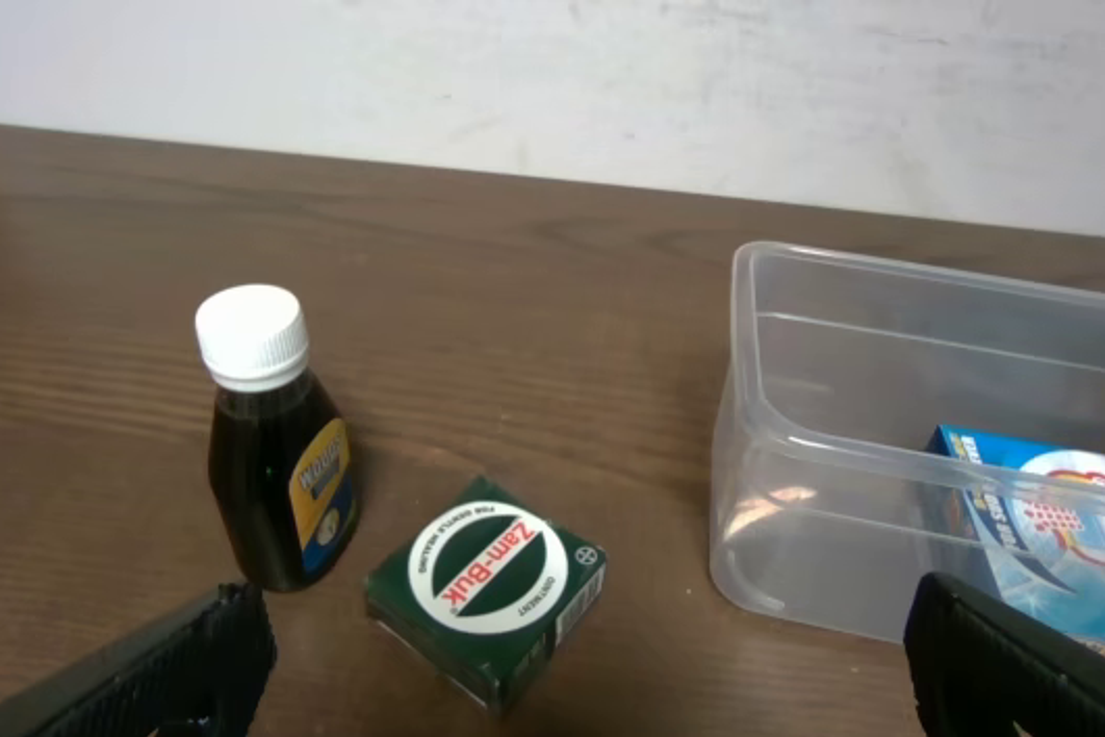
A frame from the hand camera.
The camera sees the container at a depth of 32.6 centimetres.
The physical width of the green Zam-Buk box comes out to 6.4 centimetres.
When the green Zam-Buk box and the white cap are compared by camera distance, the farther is the green Zam-Buk box.
